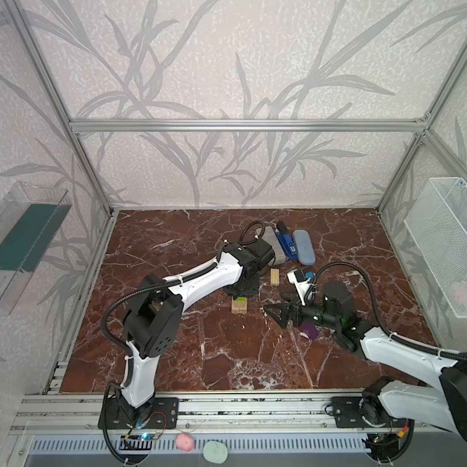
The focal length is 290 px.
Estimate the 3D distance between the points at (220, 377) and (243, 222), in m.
0.600
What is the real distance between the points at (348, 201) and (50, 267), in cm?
117.7
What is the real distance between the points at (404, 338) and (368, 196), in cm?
81.7
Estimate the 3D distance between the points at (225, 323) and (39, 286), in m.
0.572
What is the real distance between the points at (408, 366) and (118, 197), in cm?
115.5
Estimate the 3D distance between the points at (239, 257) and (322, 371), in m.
0.457
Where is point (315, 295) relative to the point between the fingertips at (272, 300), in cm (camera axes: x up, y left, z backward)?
3.2, -10.2, 7.8
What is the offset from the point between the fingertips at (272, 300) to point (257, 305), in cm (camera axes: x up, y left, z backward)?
-4.7, 3.3, -12.8
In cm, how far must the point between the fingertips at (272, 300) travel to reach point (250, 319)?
14.1
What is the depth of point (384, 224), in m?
1.250
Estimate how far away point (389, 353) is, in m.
0.565
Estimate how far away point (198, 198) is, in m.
1.250
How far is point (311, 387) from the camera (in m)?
0.797
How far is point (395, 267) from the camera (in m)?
1.055
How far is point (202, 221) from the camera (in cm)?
120.8
